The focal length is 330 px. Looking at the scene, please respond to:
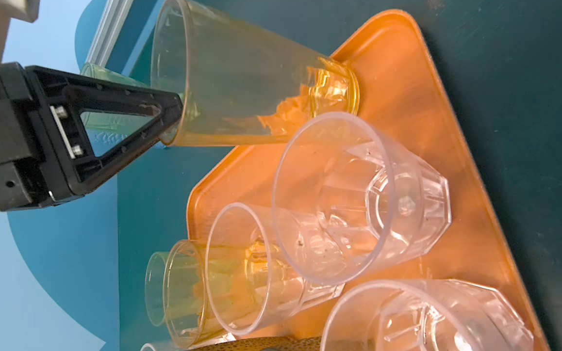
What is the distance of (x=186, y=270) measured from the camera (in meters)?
0.314

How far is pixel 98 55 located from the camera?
0.740 meters

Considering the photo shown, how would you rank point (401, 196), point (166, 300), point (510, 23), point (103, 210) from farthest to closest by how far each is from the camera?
point (103, 210)
point (166, 300)
point (510, 23)
point (401, 196)

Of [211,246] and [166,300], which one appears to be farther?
[166,300]

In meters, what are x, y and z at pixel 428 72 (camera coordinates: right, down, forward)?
(0.106, -0.068, 0.227)

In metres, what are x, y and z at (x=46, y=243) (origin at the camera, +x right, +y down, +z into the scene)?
(-0.496, 0.138, 0.743)

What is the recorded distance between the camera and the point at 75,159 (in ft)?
0.644

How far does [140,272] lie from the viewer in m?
0.661

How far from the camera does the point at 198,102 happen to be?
195mm

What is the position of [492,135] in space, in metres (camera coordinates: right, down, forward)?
(0.131, -0.023, 0.192)

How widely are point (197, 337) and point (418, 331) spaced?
16.8 cm

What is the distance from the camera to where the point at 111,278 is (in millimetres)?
777

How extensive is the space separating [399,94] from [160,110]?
169 mm

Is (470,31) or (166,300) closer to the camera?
(470,31)

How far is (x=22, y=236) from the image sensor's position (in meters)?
0.728

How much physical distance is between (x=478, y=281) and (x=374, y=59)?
17.4 centimetres

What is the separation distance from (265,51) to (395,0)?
0.123m

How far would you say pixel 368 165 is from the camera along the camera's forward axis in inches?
8.95

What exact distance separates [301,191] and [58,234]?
0.749 m

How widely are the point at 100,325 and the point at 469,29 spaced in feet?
2.743

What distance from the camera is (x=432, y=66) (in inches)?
8.39

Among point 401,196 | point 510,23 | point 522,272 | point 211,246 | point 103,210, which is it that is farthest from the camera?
point 103,210
